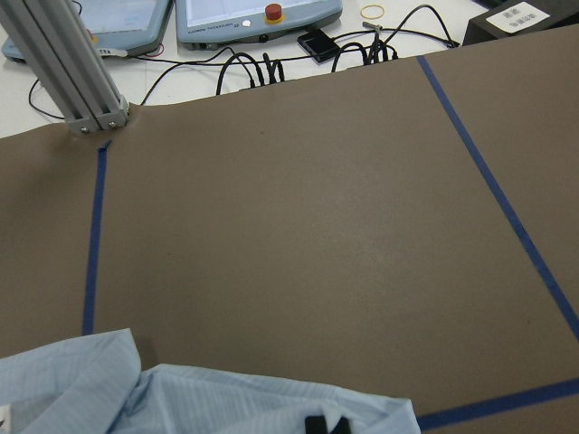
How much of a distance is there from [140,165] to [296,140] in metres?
0.18

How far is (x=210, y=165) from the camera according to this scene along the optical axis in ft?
1.51

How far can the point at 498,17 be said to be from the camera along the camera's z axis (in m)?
0.62

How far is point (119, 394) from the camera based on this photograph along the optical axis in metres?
0.33

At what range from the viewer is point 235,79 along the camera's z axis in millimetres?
700

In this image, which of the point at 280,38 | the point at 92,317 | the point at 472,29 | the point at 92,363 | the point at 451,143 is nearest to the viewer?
the point at 92,363

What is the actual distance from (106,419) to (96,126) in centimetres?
32.5

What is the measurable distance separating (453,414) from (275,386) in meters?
0.13

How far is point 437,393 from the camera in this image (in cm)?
31.3

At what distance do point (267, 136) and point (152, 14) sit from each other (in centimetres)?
47.3

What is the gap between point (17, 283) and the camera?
0.40 meters

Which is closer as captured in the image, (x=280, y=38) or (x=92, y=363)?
(x=92, y=363)

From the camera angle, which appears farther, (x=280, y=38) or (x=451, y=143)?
(x=280, y=38)

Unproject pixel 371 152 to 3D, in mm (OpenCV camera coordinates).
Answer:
(87, -68, 452)

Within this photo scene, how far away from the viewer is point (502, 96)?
1.582 ft

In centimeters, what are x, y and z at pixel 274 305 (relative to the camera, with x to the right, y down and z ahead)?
(-1.4, 7.8, 36.4)

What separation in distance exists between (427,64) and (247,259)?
0.34m

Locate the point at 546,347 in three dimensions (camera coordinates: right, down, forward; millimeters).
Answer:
(200, 103, 325)

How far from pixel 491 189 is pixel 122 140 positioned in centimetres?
40.8

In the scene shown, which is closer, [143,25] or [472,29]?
[472,29]

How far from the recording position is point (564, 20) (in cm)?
60.7

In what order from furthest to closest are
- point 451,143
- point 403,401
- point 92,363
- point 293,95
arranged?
1. point 293,95
2. point 451,143
3. point 92,363
4. point 403,401

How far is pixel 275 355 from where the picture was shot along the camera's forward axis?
0.34 meters
